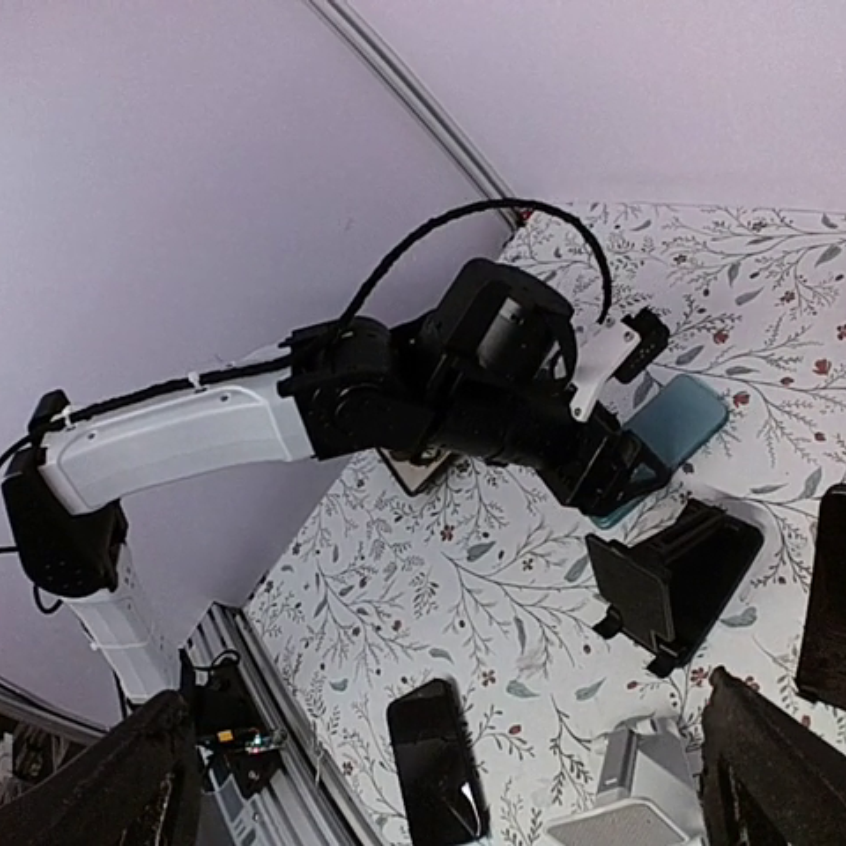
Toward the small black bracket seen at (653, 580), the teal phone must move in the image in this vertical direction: down.
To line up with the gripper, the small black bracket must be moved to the left in this image.
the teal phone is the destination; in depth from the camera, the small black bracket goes farther
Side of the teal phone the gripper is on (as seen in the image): left
